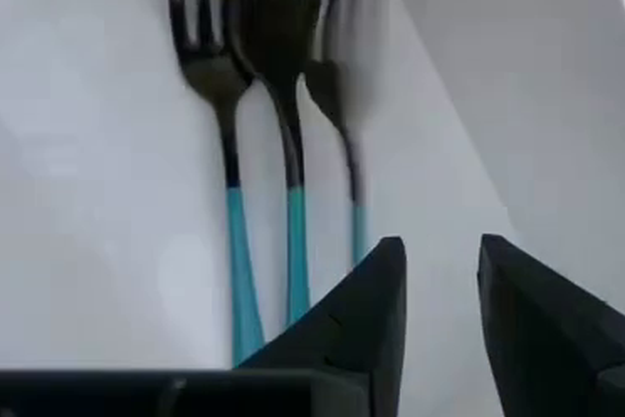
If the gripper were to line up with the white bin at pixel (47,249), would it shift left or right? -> left
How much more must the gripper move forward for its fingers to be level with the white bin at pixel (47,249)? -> approx. 3.0 cm
